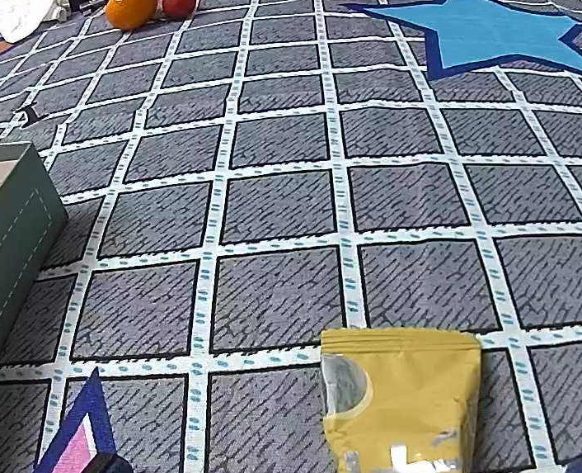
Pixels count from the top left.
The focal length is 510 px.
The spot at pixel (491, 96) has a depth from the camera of 21 cm.
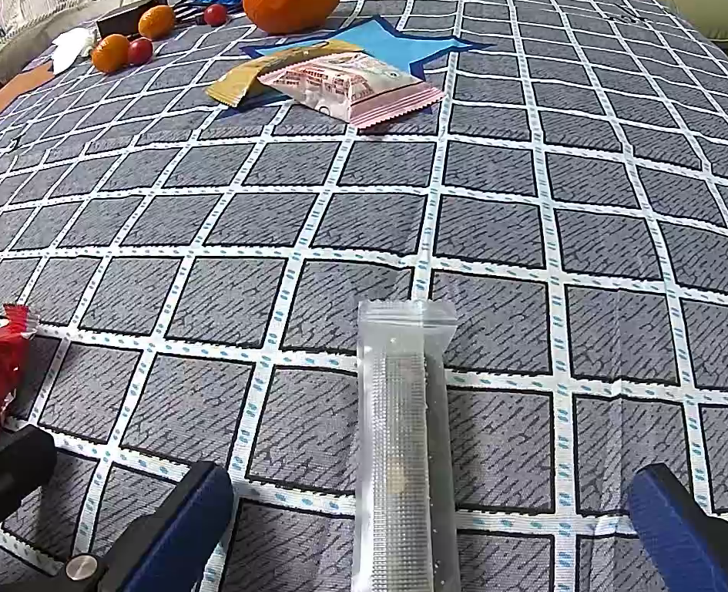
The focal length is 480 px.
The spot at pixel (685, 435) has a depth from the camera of 10 cm.
